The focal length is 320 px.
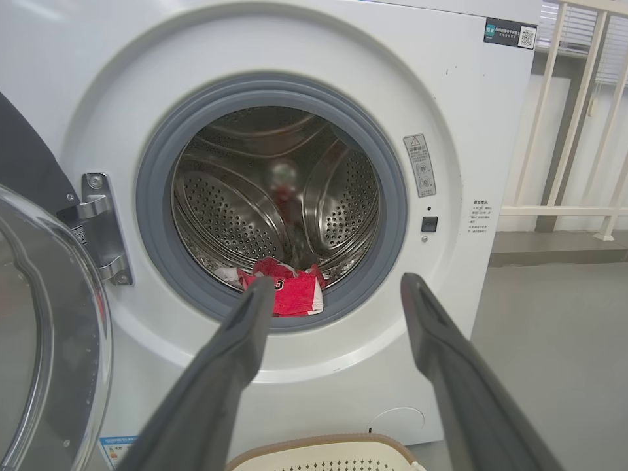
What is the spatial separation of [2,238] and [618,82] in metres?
2.066

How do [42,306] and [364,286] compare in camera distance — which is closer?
[42,306]

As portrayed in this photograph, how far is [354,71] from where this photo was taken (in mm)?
357

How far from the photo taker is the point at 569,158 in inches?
58.98

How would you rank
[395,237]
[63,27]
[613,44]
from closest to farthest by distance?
1. [63,27]
2. [395,237]
3. [613,44]

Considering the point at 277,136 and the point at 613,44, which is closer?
the point at 277,136

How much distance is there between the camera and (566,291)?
1.134 metres

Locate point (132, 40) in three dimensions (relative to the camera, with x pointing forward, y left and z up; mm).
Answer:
(321, 170, 184)

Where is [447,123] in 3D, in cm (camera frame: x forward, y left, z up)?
(36.6, -15.7, 13.1)

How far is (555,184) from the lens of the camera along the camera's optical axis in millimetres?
1433

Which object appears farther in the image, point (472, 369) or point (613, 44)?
point (613, 44)

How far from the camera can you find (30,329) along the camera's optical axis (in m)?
0.273

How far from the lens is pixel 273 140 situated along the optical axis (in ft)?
2.327

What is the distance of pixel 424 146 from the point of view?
1.282ft

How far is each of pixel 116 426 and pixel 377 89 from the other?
588 mm

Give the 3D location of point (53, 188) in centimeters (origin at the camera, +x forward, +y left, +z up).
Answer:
(31.3, 23.8, 4.3)

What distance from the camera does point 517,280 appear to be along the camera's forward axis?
123.6cm

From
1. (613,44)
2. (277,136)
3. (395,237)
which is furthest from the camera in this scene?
(613,44)

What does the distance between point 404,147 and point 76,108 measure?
1.144 ft

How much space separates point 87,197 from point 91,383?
0.210 m

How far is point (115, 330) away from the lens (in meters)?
0.423

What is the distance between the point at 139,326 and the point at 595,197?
2.051 meters

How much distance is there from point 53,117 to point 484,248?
0.521 metres
